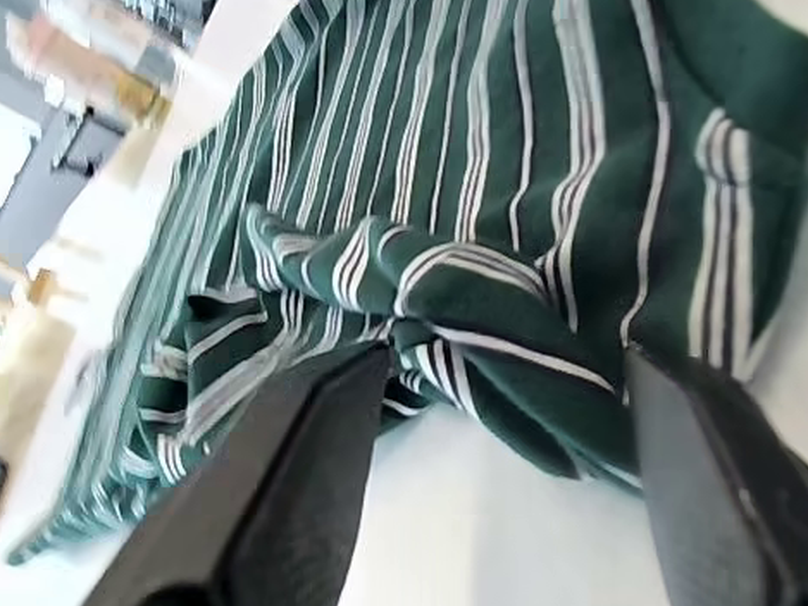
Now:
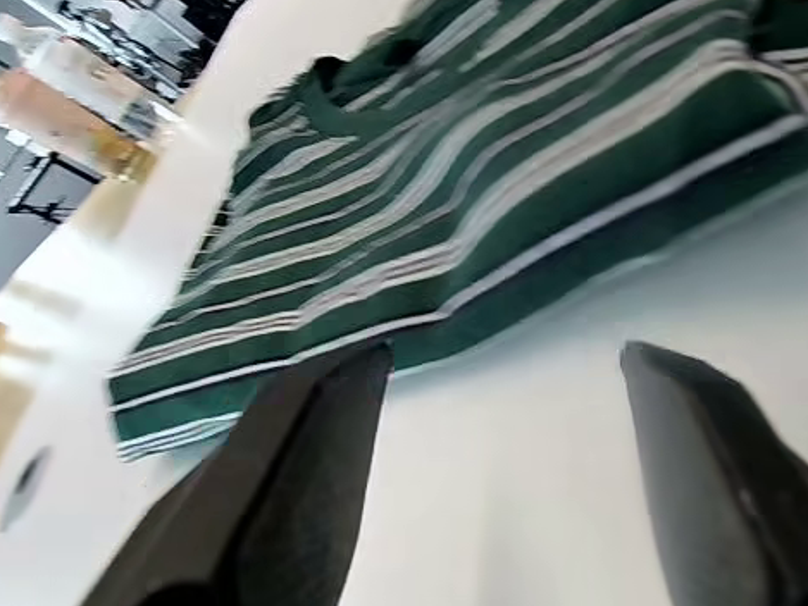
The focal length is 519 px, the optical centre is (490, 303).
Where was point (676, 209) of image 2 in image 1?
moved
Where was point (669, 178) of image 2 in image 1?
moved
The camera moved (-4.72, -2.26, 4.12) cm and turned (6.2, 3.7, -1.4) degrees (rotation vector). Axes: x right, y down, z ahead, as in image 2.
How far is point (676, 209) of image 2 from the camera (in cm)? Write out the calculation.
Same point in image 1: it moved, so can't triangulate
Estimated depth: about 12.2 cm
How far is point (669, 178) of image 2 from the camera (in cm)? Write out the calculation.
Same point in image 1: it moved, so can't triangulate
Estimated depth: about 11.9 cm
